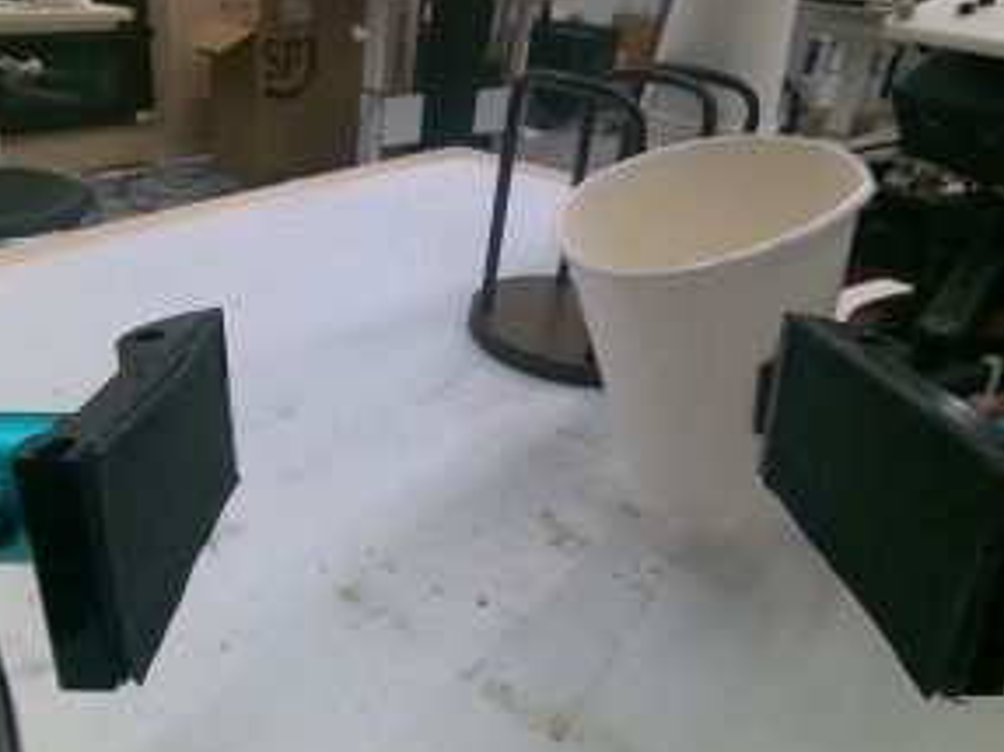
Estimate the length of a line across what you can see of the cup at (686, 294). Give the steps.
True size ≈ 10.2 cm
Opposite edges: (632, 469), (736, 138)
Size in pixels = sqrt((736 - 632)^2 + (469 - 138)^2) = 347 px
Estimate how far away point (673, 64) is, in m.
0.383
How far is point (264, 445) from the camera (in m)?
0.288
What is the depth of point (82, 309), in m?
0.372
